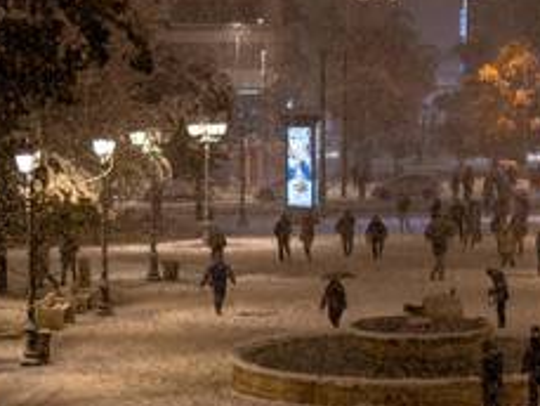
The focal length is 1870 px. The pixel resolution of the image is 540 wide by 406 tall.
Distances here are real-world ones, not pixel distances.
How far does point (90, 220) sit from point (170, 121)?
16.8m

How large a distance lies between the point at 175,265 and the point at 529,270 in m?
10.0

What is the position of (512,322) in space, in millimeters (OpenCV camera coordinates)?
(4926, 2421, 37646)

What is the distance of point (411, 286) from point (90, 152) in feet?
32.4

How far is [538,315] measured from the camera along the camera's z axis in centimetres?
3924

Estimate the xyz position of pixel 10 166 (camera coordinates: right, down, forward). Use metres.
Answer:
(-5.35, -0.75, 39.31)

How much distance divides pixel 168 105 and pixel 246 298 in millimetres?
21049

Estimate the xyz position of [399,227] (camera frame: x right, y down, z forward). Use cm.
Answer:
(482, 92, 6934)

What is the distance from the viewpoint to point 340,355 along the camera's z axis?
30.9 meters

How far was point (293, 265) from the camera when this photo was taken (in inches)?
2071

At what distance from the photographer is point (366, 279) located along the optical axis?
4739cm

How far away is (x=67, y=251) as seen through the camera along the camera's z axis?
45073 millimetres

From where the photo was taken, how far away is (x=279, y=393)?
28390 millimetres

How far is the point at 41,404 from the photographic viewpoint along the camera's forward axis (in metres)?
28.6

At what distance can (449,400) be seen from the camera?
27442 mm

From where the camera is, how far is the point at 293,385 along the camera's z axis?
92.4 feet
